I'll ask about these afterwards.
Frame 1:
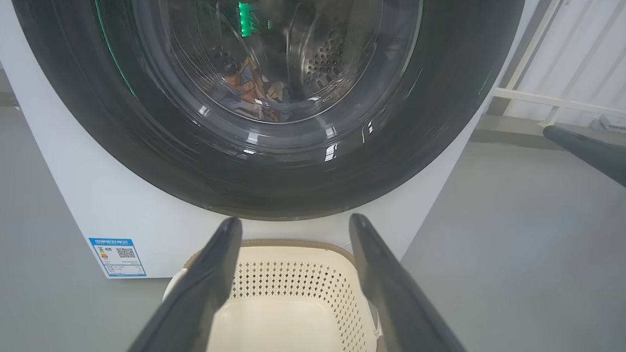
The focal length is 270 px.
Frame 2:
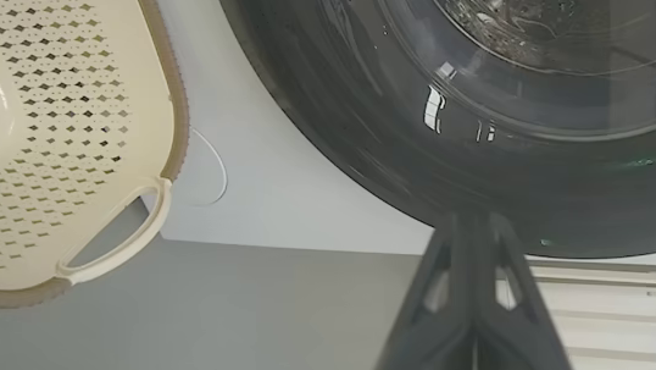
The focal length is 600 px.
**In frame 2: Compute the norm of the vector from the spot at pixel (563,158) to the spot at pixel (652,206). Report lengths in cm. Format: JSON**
{"result_cm": 7.2}

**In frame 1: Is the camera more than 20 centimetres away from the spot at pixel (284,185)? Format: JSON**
{"result": true}

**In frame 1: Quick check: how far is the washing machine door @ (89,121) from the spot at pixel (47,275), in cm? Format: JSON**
{"result_cm": 41.3}

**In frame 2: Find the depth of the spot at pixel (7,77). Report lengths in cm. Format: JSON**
{"result_cm": 53.6}

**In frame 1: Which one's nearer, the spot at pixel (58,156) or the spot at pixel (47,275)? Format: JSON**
{"result": "spot at pixel (58,156)"}

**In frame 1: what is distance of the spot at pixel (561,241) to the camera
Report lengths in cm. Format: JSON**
{"result_cm": 80.3}

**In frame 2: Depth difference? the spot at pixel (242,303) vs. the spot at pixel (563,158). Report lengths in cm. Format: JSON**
{"result_cm": 46.6}

